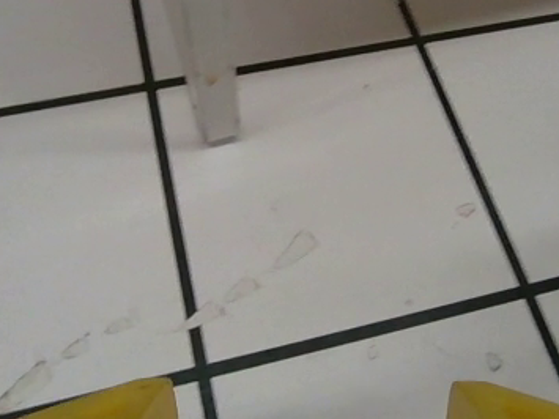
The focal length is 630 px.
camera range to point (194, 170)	203 mm
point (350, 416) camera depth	172 mm
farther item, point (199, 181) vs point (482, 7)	point (482, 7)
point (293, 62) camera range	224 mm
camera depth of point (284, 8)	234 mm
